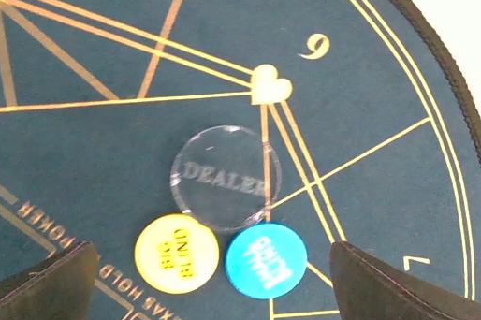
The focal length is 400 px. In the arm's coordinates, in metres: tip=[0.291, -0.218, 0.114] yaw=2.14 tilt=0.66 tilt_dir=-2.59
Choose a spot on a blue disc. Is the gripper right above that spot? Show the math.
Blue disc: pixel (267, 252)
Where the gripper would land: (214, 191)
Error right in the picture: about 0.033 m
Error up in the picture: about -0.038 m
Picture right, in the arm's axes = (cos(yaw), sin(yaw)) = (cos(2.14), sin(2.14)) = (-0.539, 0.842)
Picture up, in the arm's axes = (-sin(yaw), cos(yaw)) = (-0.842, -0.539)
Move = error right * picture right + error up * picture up = 0.033 * (-0.539, 0.842) + (-0.038) * (-0.842, -0.539) = (0.014, 0.048) m
New position = tip + move = (0.291, -0.218) + (0.014, 0.048) = (0.305, -0.170) m
Length of the move = sqrt(0.014^2 + 0.048^2) = 0.050 m
Lined up (within 0.02 m)? 0.050 >= 0.02, so no
